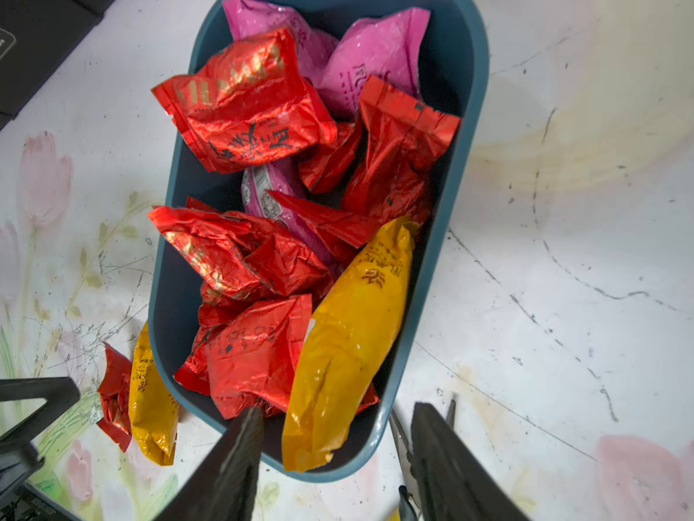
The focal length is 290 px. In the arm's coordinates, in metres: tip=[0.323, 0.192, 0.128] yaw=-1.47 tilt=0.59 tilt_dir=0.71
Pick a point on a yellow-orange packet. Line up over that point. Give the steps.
Yellow-orange packet: at (345, 343)
Spot straight below the gripper: (350, 401)
Error right in the image ≈ -0.004 m
Error up in the image ≈ 0.019 m
Image right, in the arm's axes = (cos(yaw), sin(yaw)) = (cos(-1.47), sin(-1.47)) = (0.101, -0.995)
Image up, in the arm's axes = (-sin(yaw), cos(yaw)) = (0.995, 0.101)
Move = error right × image right + error up × image up = -0.004 × (0.101, -0.995) + 0.019 × (0.995, 0.101) = (0.019, 0.006) m
New position = tip + move = (0.323, 0.192) + (0.019, 0.006) = (0.342, 0.198) m
Length of the move = √(0.019² + 0.006²) = 0.01992 m
Already lined up (within 0.02 m)? 0.01992 < 0.02, so yes
